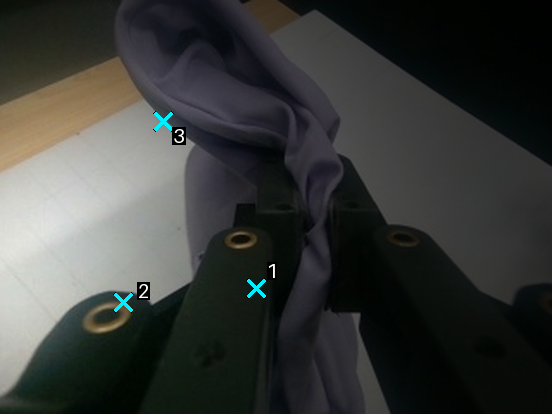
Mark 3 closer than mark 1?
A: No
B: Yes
A
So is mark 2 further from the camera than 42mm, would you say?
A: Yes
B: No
A
